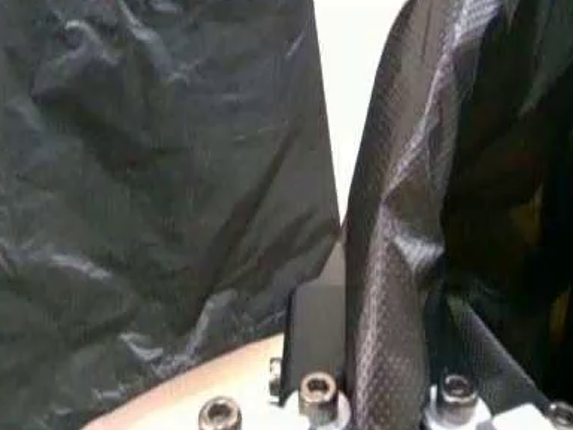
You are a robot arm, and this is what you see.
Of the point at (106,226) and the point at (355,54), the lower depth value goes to the point at (106,226).
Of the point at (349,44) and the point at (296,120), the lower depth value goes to the point at (296,120).
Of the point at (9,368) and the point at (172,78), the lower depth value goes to the point at (9,368).
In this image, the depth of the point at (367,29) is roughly 47 cm.
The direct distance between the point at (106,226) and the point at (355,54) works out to 26 cm.
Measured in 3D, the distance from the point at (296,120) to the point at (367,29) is 13 cm.
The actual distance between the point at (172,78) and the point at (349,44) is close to 19 cm.
